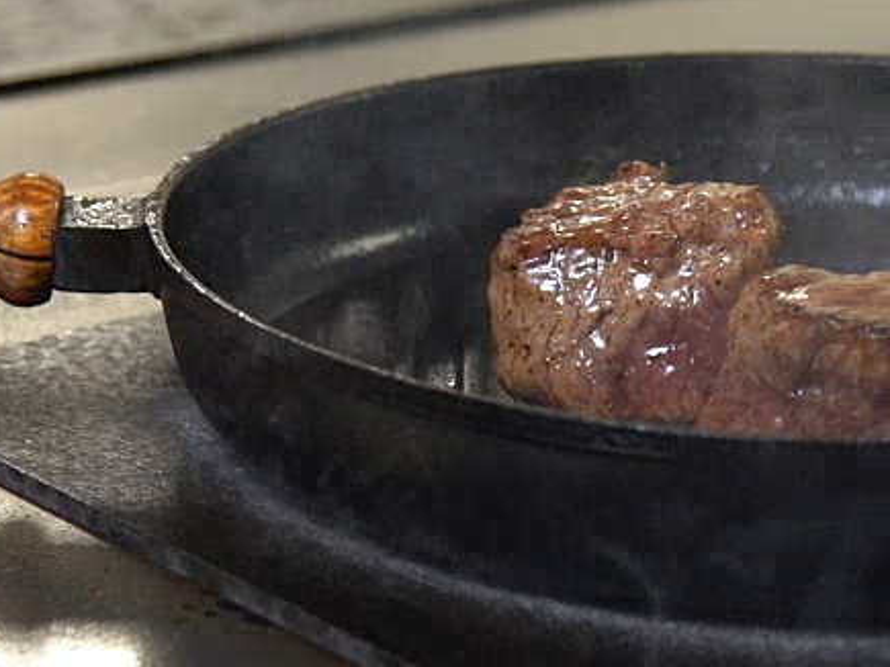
Operator: From the camera, how far is the steak located at <627, 293>? Measure in cm.
Robot: 91 cm.
Operator: Report the depth value at the surface at <592, 379>. Measure in cm.
Robot: 91 cm.
Operator: Are the camera and the surface at <289, 373> separated by more than 200 cm? Yes or no?
Robot: No.
Operator: depth of the surface at <1, 230>
Measure in cm.
Robot: 92 cm.
Operator: Is the surface at <733, 271> less than 40 cm away from where the picture was taken? Yes or no?
Robot: No.
